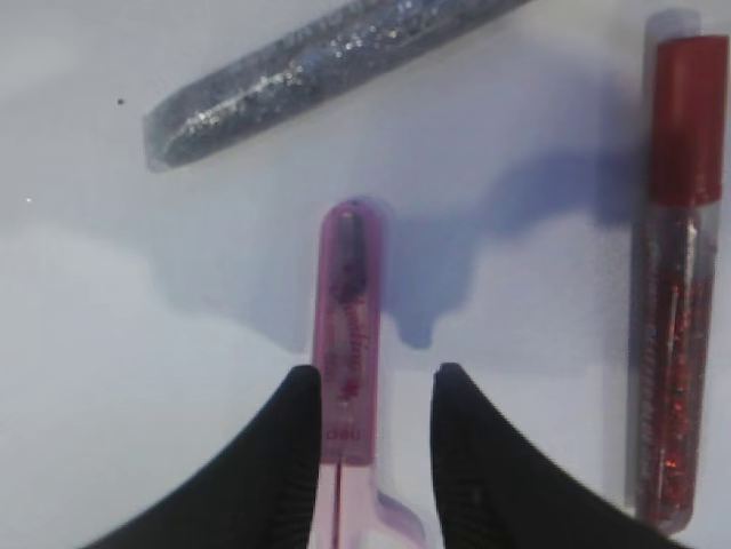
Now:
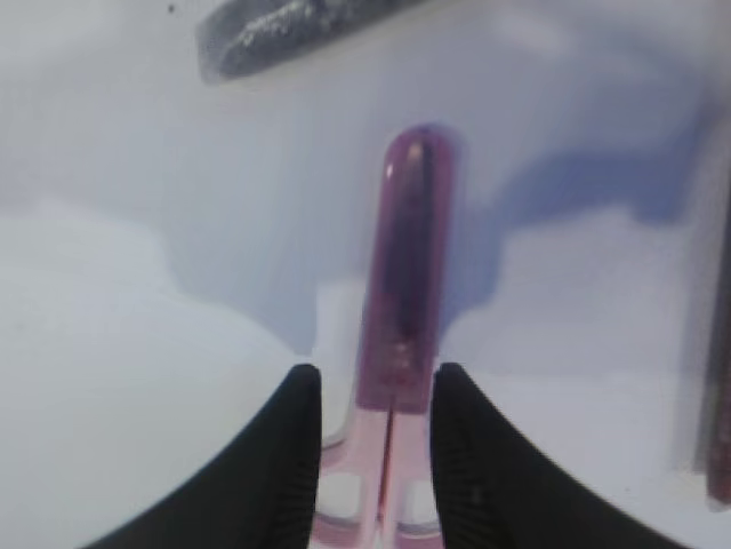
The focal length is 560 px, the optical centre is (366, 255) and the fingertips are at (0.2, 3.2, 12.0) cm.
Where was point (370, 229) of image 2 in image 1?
[312, 293]
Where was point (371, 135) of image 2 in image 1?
[307, 209]
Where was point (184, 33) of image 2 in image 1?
[133, 124]
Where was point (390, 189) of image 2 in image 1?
[326, 256]
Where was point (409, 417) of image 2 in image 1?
[356, 469]
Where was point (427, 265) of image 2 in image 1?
[364, 325]
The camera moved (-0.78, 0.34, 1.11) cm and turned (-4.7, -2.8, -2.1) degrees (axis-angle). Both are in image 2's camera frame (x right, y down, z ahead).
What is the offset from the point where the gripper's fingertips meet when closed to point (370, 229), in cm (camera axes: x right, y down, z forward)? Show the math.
Same point in image 1: (312, 293)
Lens distortion: small
Corrected for the turn = (312, 293) rotated by (4.7, 2.8, 2.1) degrees = (339, 245)
Disparity in x = 339 - 370 = -31 px
Pixels from centre = 339 - 366 = -27 px
Depth = (focal length * move right - pixels from centre * move ahead) / disparity = (560 * (-0.78) - (-27) * 1.11) / (-31) = (-436.8 - (-29.97)) / (-31) = -406.83 / (-31) = 13.1 cm
Right of the camera = (x - centre x) * depth / focal length = (370 - 366) * 13.1 / 560 = 0.1 cm
Down from the camera = (y - centre y) * depth / focal length = (229 - 255) * 13.1 / 560 = -0.6 cm
Offset = (right, down, depth) - fingertips = (0.1, -0.6, 13.1) - (0.2, 3.2, 12.0) = (-0.1, -3.8, 1.1) cm
Between the fingers? no
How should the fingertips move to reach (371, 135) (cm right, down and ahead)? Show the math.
Same point in image 1: (307, 209)
Lens distortion: small
Corrected for the turn = (307, 209) rotated by (4.7, 2.8, 2.1) degrees = (337, 161)
Disparity in x = 337 - 371 = -34 px
Pixels from centre = 337 - 366 = -29 px
Depth = (focal length * move right - pixels from centre * move ahead) / disparity = (560 * (-0.78) - (-29) * 1.11) / (-34) = (-436.8 - (-32.19)) / (-34) = -404.61 / (-34) = 11.9 cm
Right of the camera = (x - centre x) * depth / focal length = (371 - 366) * 11.9 / 560 = 0.1 cm
Down from the camera = (y - centre y) * depth / focal length = (135 - 255) * 11.9 / 560 = -2.5 cm
Offset = (right, down, depth) - fingertips = (0.1, -2.5, 11.9) - (0.2, 3.2, 12.0) = (-0.1, -5.7, -0.1) cm
Between the fingers? no
